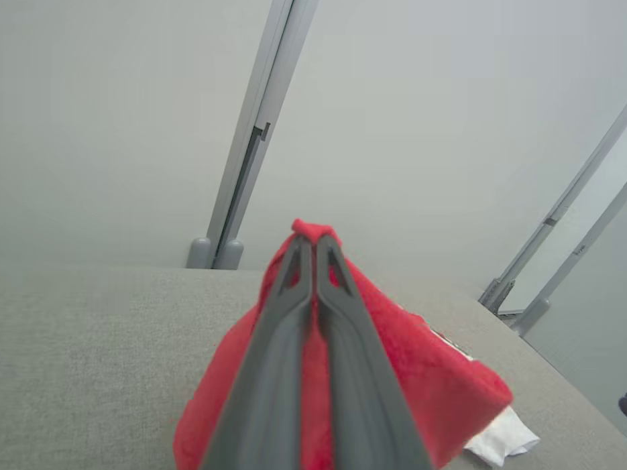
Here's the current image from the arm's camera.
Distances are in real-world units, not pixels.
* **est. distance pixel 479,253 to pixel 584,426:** 0.706 meters
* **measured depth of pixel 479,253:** 1.062 meters
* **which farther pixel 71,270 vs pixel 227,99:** pixel 227,99
